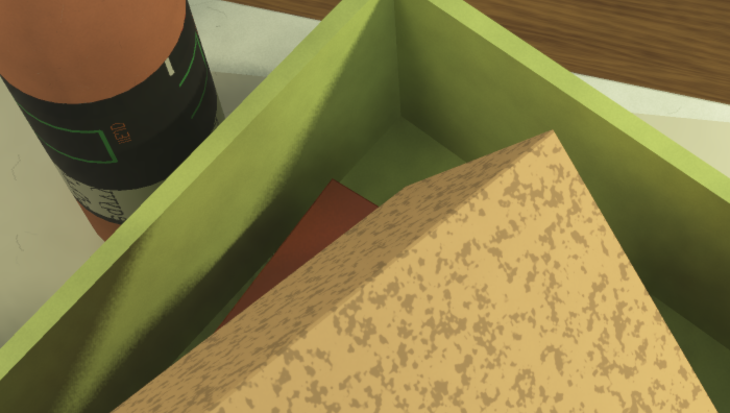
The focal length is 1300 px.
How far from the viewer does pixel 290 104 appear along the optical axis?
1.698ft

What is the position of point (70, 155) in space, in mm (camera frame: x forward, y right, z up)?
(514, -116, 20)

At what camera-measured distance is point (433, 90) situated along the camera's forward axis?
1.899 feet

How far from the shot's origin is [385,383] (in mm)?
335

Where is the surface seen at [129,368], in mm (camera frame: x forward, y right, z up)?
(547, -99, -68)

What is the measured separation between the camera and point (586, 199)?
0.391 meters

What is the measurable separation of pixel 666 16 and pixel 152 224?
1382 mm

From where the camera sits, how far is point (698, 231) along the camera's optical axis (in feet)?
1.661

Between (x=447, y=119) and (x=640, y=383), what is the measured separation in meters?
0.230

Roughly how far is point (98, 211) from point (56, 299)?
9.8 cm

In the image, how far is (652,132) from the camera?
48.7 cm

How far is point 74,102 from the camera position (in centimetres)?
47.0

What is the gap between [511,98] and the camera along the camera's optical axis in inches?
20.92

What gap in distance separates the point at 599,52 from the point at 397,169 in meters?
1.170

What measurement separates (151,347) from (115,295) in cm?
6.5

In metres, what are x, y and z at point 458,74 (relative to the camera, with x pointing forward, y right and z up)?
(0.549, 0.039, 0.056)

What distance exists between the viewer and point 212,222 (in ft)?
1.723

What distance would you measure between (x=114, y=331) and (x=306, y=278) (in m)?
0.147
